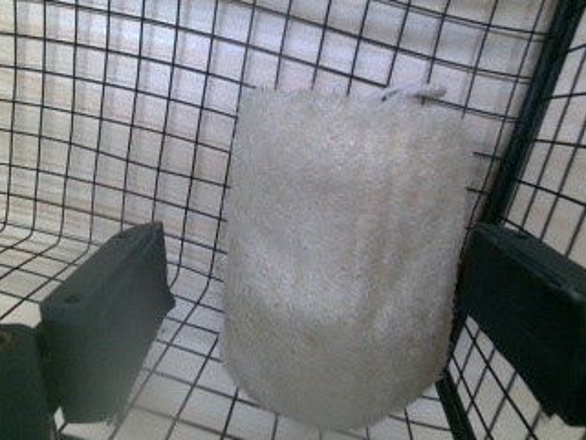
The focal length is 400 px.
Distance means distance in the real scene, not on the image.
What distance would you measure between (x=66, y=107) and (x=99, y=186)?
0.108ft

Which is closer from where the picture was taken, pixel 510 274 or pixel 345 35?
pixel 510 274

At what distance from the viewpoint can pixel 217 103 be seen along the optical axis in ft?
0.474

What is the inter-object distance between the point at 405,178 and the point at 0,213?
17.3 cm

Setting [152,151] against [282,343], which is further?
[152,151]

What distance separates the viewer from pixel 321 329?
0.091 metres

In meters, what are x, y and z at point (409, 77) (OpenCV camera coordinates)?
(0.039, -0.048, 0.134)

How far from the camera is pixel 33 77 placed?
0.152 metres

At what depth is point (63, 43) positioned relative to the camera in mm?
146

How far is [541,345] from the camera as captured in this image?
0.071m

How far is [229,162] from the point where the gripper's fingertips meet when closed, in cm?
5.4

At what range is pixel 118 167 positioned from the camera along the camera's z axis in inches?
6.14

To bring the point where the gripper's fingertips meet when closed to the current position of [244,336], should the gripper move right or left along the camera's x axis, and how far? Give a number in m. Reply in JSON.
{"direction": "left", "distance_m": 0.017}

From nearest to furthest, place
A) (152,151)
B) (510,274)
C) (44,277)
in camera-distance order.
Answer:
(510,274)
(152,151)
(44,277)

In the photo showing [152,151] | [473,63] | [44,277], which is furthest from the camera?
[44,277]

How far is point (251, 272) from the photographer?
3.91 inches

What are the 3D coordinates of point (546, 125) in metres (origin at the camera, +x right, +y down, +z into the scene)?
(0.084, -0.031, 0.134)

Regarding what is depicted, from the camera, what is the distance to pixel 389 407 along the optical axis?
0.312ft

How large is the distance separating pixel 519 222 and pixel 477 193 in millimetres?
19

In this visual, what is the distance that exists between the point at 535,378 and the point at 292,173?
0.060 m

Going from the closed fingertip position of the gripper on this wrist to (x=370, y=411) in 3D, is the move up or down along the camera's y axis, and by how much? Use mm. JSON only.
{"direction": "down", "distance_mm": 38}

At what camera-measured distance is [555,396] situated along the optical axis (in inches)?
2.66

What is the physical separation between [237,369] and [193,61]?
0.348ft

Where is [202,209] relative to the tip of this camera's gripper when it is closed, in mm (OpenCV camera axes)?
(-41, -10, 43)

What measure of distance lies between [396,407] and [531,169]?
0.094 metres

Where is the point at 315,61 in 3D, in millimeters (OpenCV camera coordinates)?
(8, -54, 136)
